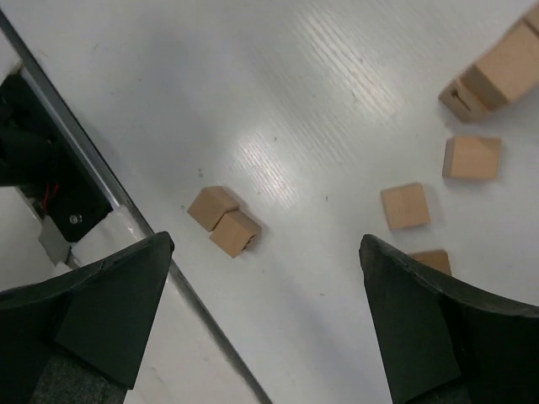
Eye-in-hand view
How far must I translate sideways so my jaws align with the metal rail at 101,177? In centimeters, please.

18.9 cm left

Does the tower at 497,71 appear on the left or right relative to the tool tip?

right

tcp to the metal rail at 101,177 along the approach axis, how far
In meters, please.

~0.168 m

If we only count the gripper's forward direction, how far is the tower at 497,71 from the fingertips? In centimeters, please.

~8.6 cm

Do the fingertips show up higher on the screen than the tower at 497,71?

no

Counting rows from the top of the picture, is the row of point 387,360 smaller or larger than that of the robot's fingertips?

larger

